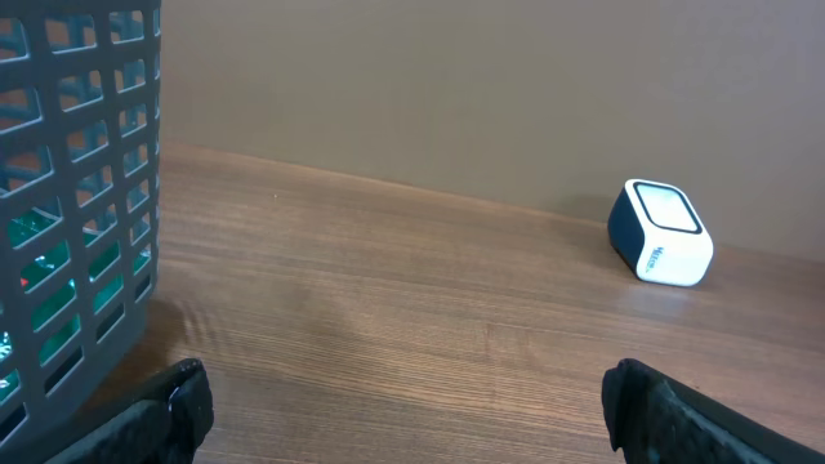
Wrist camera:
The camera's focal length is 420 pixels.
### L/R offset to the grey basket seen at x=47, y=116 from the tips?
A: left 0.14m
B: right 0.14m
A

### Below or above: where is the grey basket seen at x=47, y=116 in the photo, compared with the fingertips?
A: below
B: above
B

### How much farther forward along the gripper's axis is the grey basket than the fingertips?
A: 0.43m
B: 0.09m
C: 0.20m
B

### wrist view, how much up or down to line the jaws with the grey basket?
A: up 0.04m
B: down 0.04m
A

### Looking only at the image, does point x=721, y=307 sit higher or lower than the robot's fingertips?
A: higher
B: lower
A

